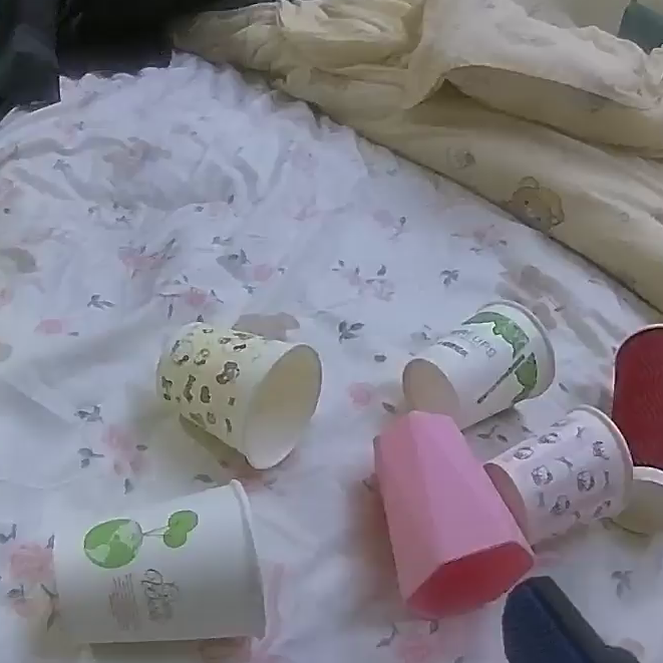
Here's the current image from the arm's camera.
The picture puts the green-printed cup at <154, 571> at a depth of 9.1 inches.
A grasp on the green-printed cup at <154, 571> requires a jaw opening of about 3.2 inches.
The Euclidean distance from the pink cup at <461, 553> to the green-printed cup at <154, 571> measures 5.2 inches.
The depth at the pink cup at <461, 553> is 9.9 inches.
